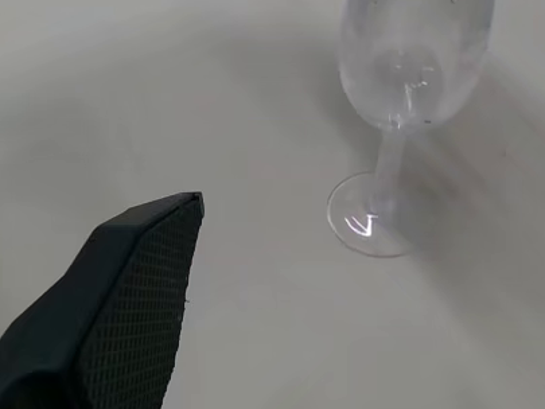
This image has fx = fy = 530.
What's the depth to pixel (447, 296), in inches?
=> It's about 12.0 in away.
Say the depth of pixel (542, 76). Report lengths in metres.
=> I'd estimate 0.429 m.
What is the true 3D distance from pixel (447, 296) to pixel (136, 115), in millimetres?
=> I get 255 mm.
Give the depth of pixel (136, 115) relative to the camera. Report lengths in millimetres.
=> About 404 mm.
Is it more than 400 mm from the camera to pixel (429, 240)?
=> No
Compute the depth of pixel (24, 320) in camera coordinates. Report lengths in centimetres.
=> Around 6.7 cm.
